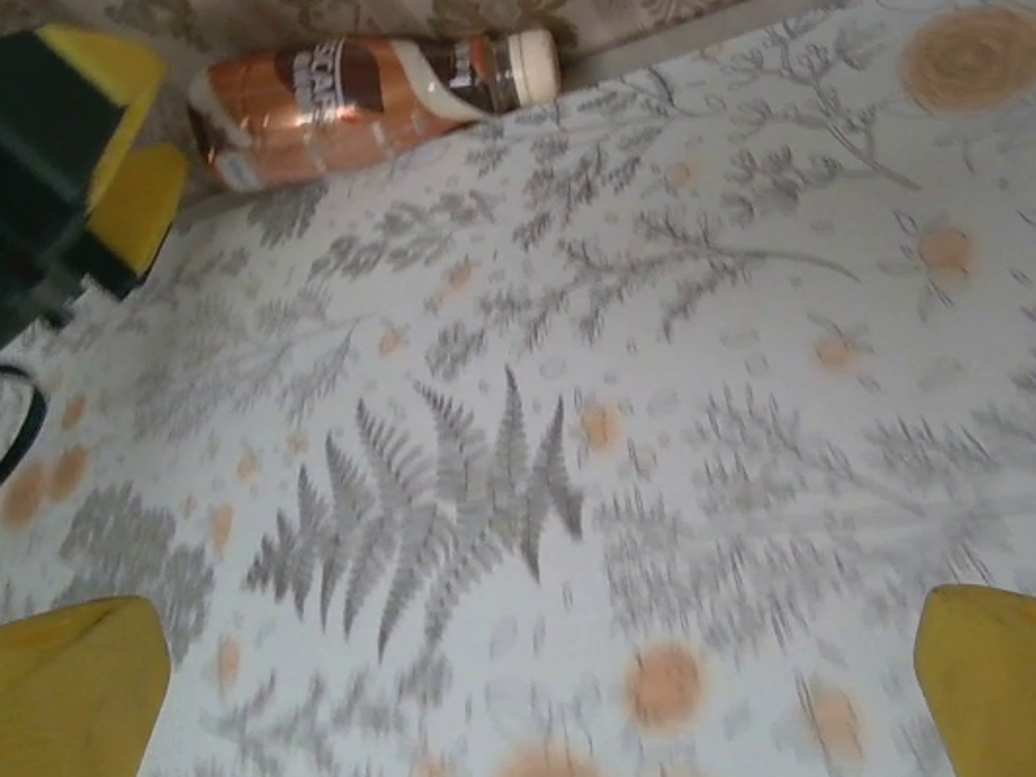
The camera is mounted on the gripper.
Question: In the camera view, does sliding the brownish bottle @ (x=341, y=104) away from the white cap @ (x=532, y=47) mean moving it right or left?
Answer: left

Question: Wiping the photo from its right edge toward its left edge, which gets reached sooner, the white cap @ (x=532, y=47) or the brownish bottle @ (x=341, y=104)?
Answer: the white cap

